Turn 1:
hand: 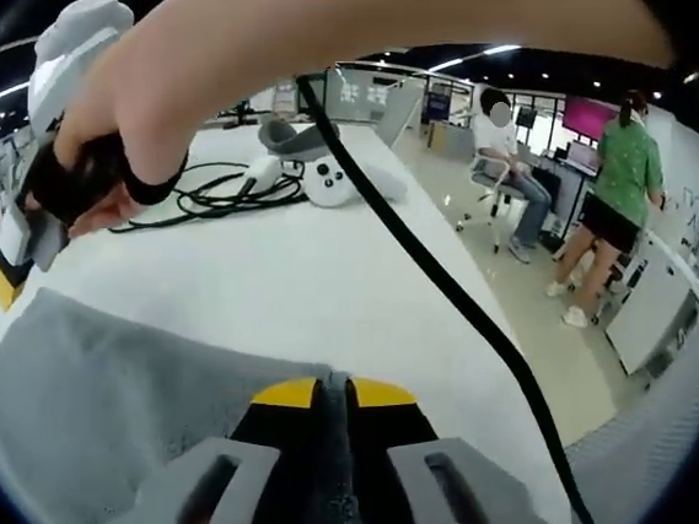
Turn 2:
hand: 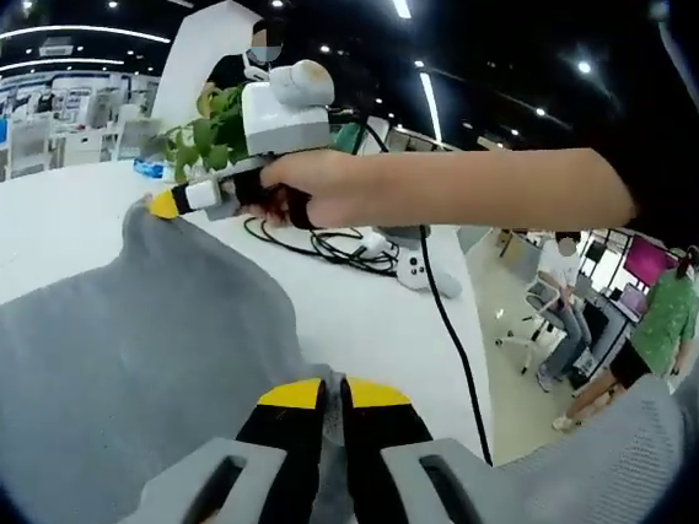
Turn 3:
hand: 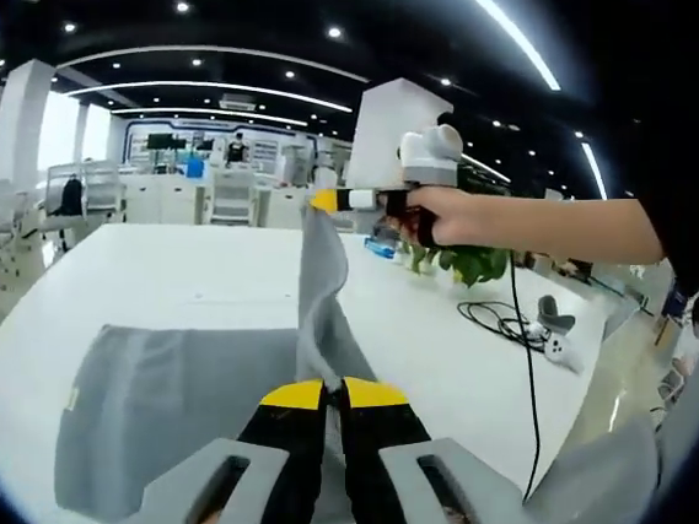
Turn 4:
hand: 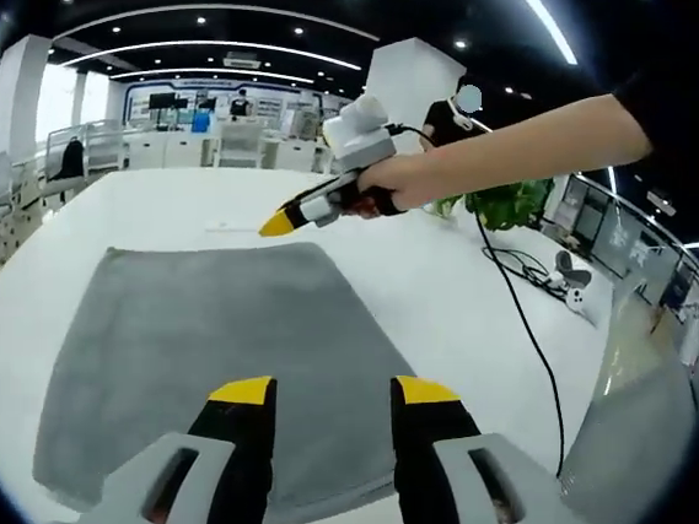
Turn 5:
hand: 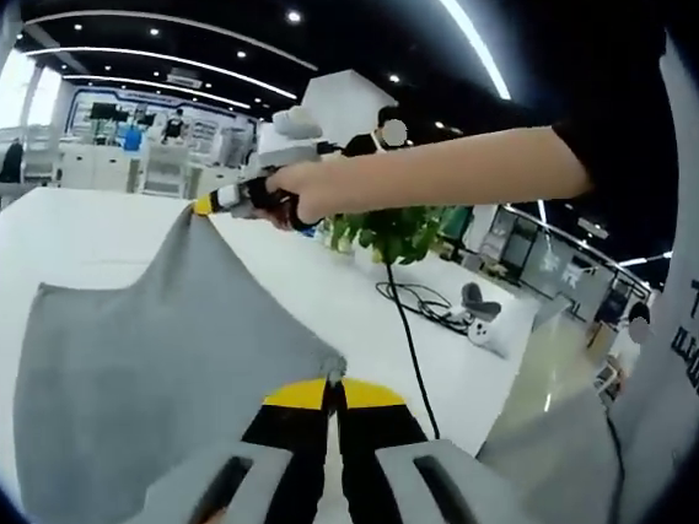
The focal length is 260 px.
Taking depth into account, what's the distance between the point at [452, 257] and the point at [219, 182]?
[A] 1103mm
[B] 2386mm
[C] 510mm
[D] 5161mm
[B] 2386mm
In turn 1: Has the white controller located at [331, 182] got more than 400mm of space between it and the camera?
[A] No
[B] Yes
[A] No
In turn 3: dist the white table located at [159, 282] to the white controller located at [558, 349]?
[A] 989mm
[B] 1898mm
[A] 989mm
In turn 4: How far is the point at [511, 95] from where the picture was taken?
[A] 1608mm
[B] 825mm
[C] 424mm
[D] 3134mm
[D] 3134mm
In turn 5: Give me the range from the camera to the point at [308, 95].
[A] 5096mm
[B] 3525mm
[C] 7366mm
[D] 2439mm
[B] 3525mm
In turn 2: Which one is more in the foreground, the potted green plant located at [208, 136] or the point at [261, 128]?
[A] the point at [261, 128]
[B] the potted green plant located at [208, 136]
[A] the point at [261, 128]
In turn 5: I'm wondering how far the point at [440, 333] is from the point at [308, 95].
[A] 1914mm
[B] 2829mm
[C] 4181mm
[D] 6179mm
[C] 4181mm
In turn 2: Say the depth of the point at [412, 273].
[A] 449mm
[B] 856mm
[A] 449mm
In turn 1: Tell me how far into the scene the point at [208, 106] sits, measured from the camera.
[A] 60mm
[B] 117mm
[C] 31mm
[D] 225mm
[A] 60mm
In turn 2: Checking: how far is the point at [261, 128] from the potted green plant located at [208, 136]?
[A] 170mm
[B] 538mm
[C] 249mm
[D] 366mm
[D] 366mm
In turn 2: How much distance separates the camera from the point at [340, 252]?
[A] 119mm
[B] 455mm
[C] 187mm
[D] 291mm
[B] 455mm
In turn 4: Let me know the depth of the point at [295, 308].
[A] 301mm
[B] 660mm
[A] 301mm
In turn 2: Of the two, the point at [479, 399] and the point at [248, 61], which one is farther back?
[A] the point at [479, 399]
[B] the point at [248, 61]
[B] the point at [248, 61]
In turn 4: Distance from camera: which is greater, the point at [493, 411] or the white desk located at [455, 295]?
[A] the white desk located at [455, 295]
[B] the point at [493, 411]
[A] the white desk located at [455, 295]
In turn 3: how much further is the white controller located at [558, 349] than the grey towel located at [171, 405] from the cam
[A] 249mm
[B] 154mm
[A] 249mm
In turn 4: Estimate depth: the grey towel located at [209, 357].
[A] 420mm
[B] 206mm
[B] 206mm
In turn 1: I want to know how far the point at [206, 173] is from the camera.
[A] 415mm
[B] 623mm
[A] 415mm
